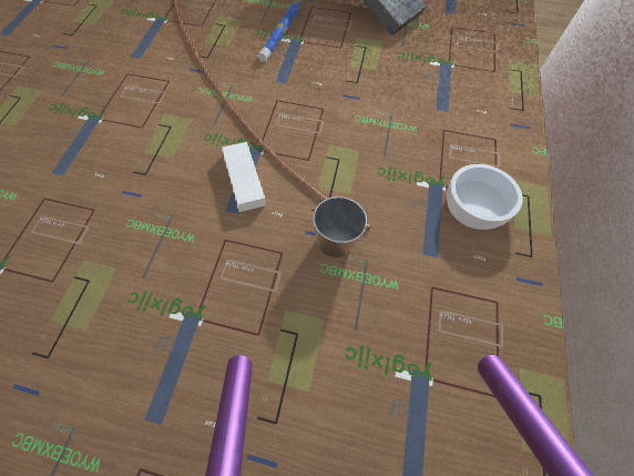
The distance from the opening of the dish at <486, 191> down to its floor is 1.9 centimetres.
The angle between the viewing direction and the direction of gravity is 29°.
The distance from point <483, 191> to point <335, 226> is 16.2 centimetres.
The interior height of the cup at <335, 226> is 3.9 centimetres.
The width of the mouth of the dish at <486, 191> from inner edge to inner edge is 5.9 centimetres.
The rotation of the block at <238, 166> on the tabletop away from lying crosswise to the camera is 71°.
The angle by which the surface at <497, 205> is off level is 0°.
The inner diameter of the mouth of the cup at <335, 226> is 4.5 centimetres.
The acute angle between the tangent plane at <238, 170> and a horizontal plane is 0°.
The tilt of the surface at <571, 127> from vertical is 0°.
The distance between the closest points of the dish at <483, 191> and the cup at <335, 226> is 9.8 centimetres.
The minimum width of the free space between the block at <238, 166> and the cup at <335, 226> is 6.1 centimetres.
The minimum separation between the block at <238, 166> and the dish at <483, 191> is 18.3 centimetres.
